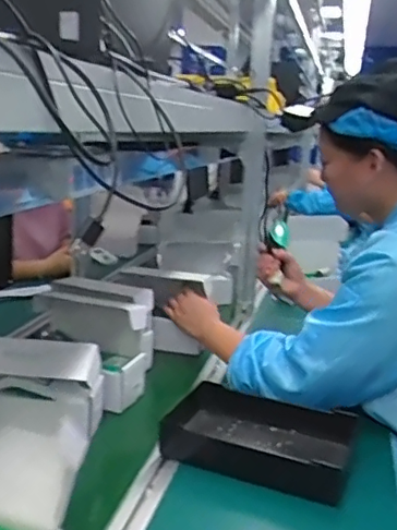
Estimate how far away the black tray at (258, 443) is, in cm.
89.3
